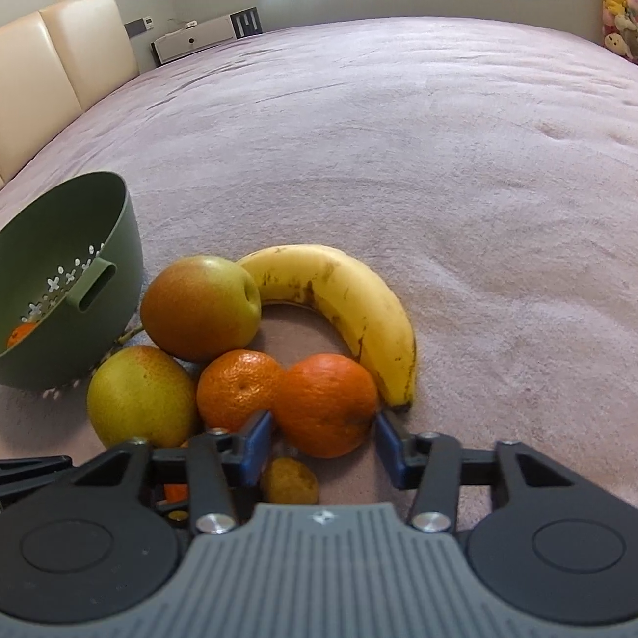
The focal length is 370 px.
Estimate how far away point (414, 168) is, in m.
0.295
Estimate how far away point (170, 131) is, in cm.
50.9
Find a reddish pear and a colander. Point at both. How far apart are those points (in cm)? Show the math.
Reddish pear: pixel (199, 306), depth ≈ 17.2 cm
Colander: pixel (50, 290), depth ≈ 29.3 cm
Offset across the image ≈ 21.7 cm
Depth offset = 29.3 - 17.2 = 12.1 cm
Total distance = sqrt(offset across the image^2 + depth offset^2) = sqrt(21.7^2 + 12.1^2) = 24.8 cm
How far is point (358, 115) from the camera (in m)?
0.389
